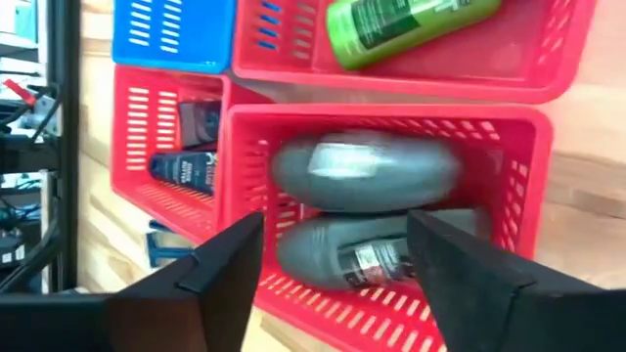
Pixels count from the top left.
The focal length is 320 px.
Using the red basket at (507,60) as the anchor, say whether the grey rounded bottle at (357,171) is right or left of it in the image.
Left
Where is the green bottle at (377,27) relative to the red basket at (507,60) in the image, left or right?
Left
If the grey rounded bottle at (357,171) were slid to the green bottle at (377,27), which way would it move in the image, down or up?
Up
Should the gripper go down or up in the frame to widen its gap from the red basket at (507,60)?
Down
